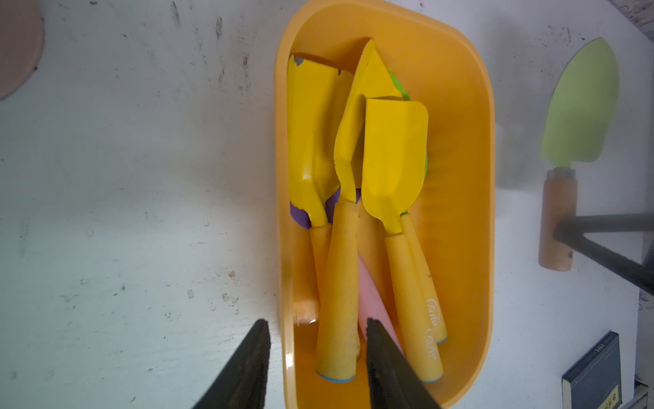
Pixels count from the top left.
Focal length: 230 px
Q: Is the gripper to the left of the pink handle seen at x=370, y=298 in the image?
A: Yes
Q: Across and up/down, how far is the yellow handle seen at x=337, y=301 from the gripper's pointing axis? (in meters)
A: Right 0.009m, then down 0.031m
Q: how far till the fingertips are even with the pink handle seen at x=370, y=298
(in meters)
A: 0.062m
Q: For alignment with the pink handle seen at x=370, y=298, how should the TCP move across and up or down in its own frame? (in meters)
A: Right 0.036m, then down 0.051m
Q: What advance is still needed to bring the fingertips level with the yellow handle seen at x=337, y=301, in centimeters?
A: 4.2cm
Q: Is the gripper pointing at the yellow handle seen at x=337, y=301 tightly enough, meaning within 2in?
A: Yes
